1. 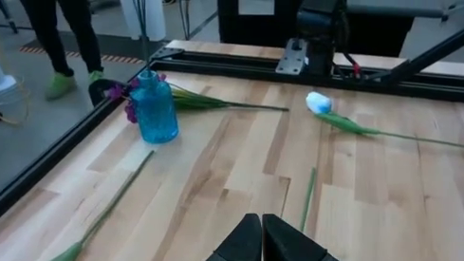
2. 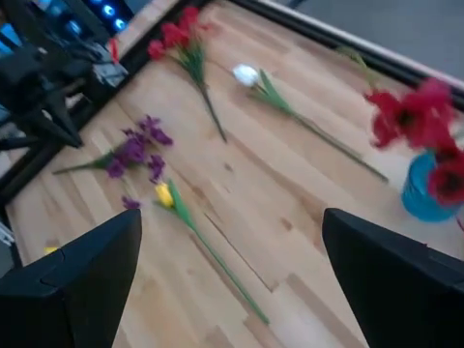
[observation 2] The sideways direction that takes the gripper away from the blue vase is left.
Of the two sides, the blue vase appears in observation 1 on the left.
